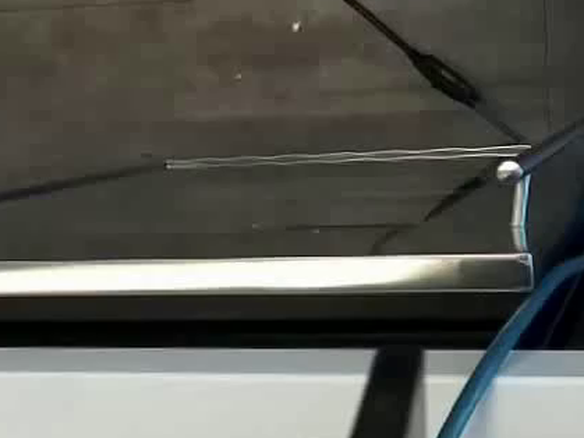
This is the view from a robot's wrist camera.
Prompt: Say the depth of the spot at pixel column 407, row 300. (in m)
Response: 0.473 m.

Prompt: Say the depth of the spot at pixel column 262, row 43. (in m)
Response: 1.446 m.

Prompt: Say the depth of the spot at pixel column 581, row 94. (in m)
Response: 1.298 m.

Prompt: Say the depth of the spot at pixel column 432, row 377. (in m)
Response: 0.423 m.

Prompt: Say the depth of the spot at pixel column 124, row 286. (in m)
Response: 0.509 m.

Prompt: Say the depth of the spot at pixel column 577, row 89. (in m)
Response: 1.299 m.

